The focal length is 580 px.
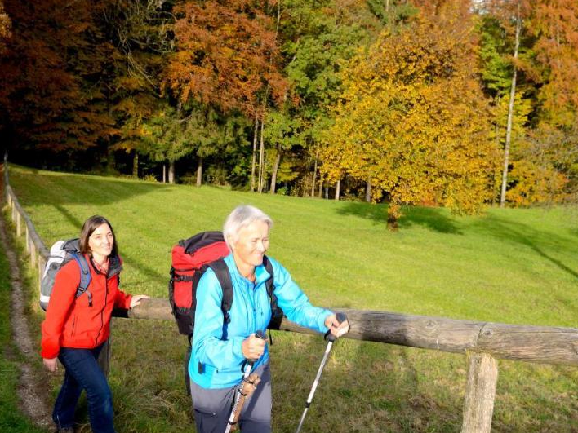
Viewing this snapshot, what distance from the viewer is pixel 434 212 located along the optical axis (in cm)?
3587

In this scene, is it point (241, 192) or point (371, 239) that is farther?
point (241, 192)

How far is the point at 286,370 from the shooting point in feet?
28.5

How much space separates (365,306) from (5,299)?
8.48 meters

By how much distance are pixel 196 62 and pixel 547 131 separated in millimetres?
23448

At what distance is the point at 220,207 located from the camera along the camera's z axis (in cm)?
2961

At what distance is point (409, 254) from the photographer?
24.2m

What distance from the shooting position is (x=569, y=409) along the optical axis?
9008mm

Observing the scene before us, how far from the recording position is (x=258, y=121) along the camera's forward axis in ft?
135

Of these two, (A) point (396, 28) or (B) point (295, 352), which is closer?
(B) point (295, 352)

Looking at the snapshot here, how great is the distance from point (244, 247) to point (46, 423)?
11.8 feet

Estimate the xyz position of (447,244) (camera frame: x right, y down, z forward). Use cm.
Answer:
(727, 126, 2727)

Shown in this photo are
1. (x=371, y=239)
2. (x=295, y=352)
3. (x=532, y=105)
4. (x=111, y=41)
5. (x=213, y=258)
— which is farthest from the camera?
(x=532, y=105)

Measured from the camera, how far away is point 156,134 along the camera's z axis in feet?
123

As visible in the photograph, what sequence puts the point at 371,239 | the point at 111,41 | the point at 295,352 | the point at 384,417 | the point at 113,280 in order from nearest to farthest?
the point at 113,280 → the point at 384,417 → the point at 295,352 → the point at 371,239 → the point at 111,41

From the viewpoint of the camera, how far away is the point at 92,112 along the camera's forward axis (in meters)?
35.7

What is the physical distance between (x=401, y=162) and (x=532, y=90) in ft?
86.5

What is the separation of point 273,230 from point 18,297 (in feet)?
49.2

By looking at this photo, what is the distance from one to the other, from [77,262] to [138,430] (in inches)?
72.2

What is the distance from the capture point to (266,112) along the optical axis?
40.4m

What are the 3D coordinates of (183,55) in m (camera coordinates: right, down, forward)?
(-6.73, -10.19, 36.19)

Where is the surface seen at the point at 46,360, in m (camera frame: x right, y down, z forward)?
(-2.04, 1.20, 4.81)

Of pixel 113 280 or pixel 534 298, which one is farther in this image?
pixel 534 298
